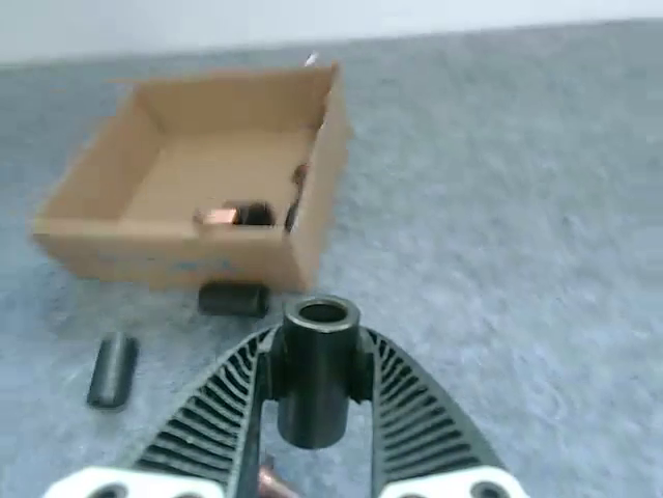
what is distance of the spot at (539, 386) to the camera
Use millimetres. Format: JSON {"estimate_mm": 202}
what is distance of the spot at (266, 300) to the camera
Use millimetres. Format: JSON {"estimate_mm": 249}
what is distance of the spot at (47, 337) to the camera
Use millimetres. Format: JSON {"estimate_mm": 269}
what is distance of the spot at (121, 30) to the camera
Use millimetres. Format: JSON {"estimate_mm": 465}
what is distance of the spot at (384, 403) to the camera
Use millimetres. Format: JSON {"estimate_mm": 95}
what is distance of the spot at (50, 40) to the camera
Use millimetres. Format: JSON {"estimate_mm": 491}
